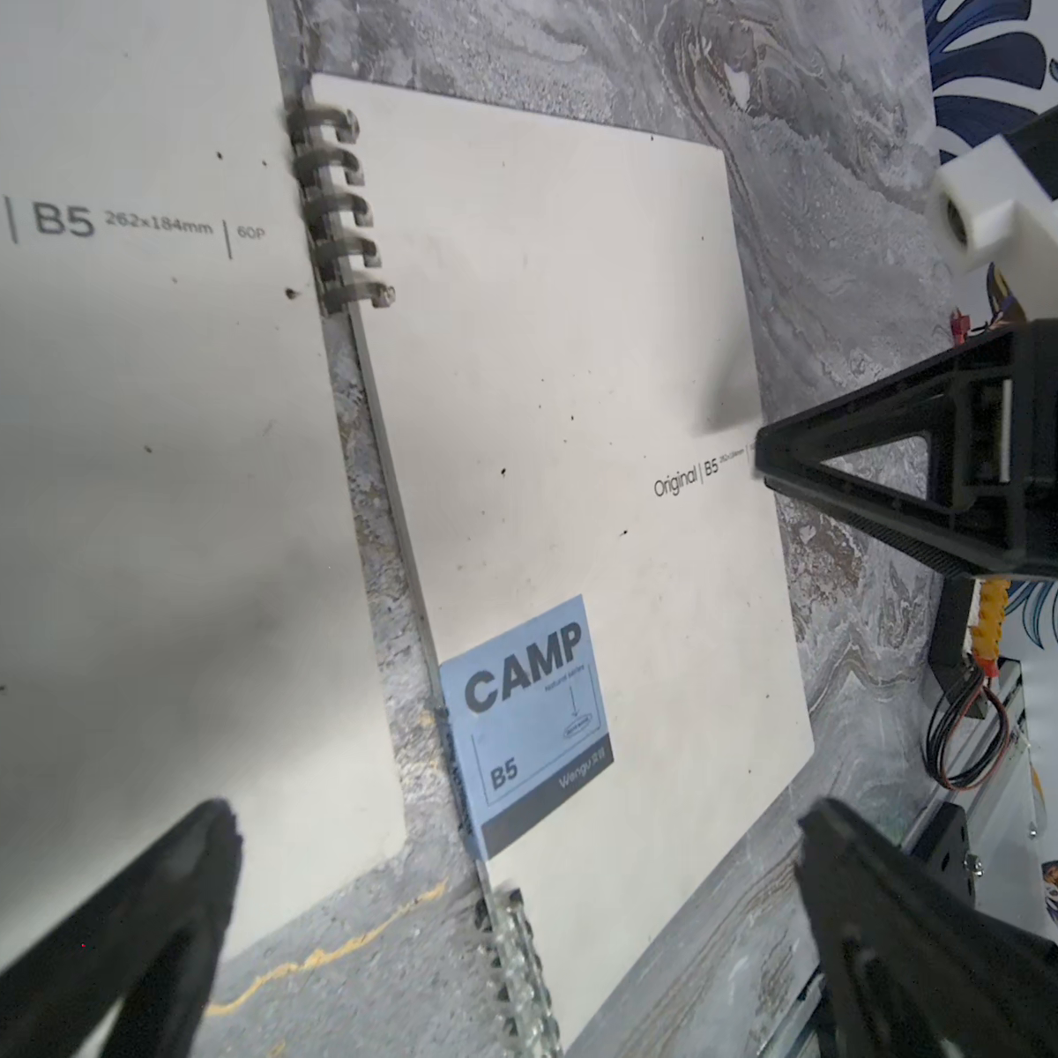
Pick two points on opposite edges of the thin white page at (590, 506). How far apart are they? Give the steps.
Actual span: about 26.9 cm
Edge pixels: (515, 112), (669, 919)
Span in the image = sqrt((669 - 515)^2 + (919 - 112)^2) = 822 px
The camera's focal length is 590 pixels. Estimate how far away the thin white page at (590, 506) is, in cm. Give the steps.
Depth = focal length * actual span / span in the image = 590 * 26.9 / 822 = 19.3 cm
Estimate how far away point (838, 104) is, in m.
0.343
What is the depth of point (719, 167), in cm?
26.0
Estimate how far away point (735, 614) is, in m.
0.254
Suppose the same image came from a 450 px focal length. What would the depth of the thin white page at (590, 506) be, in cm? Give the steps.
Depth = focal length * actual span / span in the image = 450 * 26.9 / 822 = 14.7 cm
